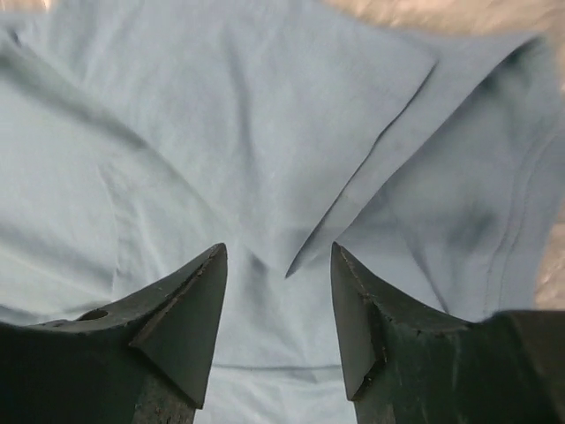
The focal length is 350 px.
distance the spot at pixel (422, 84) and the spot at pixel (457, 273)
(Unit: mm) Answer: 111
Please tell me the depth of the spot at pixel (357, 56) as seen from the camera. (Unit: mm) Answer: 194
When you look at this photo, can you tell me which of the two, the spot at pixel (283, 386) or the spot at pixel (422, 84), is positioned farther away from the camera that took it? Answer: spot at pixel (283, 386)
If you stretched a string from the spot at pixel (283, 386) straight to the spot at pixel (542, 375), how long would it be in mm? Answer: 244
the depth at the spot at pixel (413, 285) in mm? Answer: 212
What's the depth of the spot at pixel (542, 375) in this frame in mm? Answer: 30
